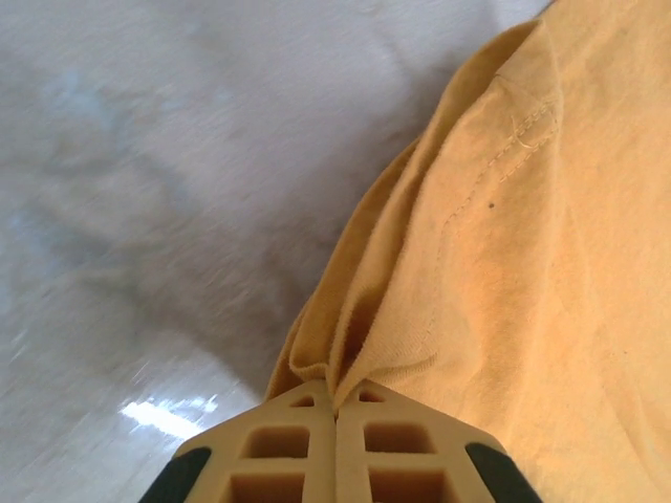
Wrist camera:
Looking through the camera, the fabric at column 503, row 240 is about 13.1 cm away.
By my estimate, the spot at column 245, row 97 is 10.0 cm from the camera.
The spot at column 45, row 39 sits 8.1 cm from the camera.
